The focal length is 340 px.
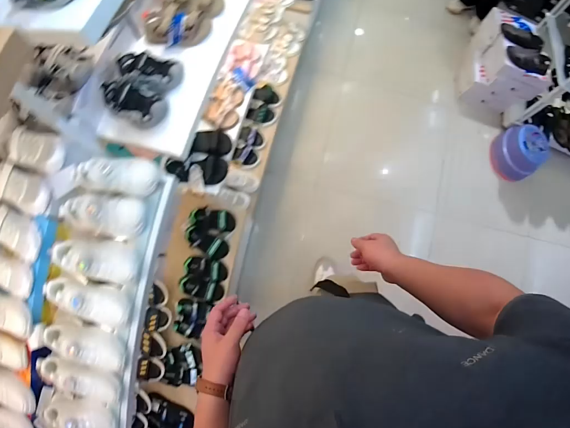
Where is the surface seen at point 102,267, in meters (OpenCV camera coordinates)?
(-0.358, 0.109, 0.590)

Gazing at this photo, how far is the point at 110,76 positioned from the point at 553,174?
2.086 metres

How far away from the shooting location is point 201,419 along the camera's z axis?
0.429 m

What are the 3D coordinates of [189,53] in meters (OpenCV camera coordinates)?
(-0.239, -0.376, 0.726)

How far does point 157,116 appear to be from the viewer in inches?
26.30

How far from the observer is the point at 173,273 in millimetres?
1181

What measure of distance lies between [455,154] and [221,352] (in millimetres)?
1614

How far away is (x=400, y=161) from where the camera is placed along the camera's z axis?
1.706 meters

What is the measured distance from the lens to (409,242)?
1650mm

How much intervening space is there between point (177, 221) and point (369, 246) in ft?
2.619

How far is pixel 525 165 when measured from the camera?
4.599 ft

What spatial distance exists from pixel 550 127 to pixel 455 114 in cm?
62.8

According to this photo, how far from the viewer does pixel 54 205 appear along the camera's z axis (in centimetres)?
56.0

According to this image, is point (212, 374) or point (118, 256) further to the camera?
point (118, 256)

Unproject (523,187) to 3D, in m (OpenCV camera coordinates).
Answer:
(1.252, -0.124, 1.468)

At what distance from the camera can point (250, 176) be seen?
1397 mm

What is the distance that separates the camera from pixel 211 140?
1.047 m

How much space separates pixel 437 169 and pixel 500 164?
34.8 cm

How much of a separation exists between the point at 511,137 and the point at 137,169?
1.671 meters
